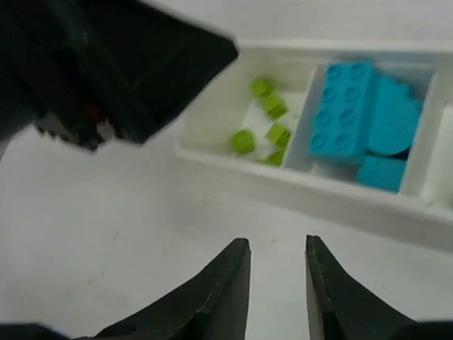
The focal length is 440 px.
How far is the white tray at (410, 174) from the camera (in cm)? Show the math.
Actual span ≈ 12.0 cm
Edge pixels: (408, 241), (414, 52)
Span in pixels = √((414 − 408)² + (241 − 52)²) = 189 px
Distance from the camera = focal length × actual span ÷ span in pixels = 440 × 12.0 ÷ 189 = 27.9 cm
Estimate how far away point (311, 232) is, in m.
0.324
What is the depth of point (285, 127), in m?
0.355
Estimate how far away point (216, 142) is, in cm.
35.9
